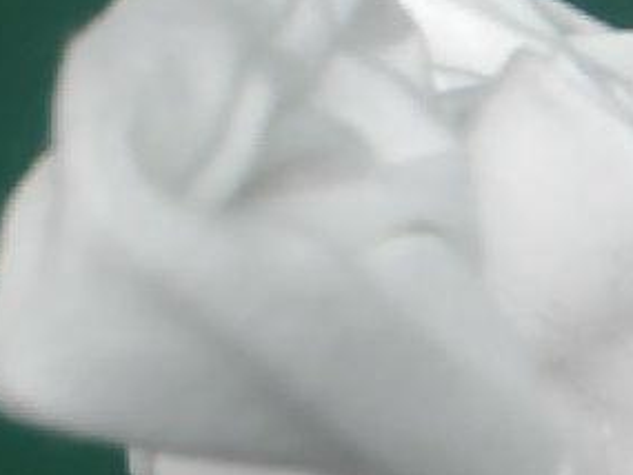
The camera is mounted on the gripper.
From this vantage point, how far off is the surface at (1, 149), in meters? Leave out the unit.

0.330

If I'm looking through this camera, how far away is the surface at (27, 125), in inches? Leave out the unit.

12.7

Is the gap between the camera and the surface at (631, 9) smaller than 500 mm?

yes

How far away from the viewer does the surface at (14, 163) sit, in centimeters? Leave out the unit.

32.5

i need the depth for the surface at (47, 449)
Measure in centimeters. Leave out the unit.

30.0

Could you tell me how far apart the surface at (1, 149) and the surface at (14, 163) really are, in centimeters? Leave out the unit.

0.8

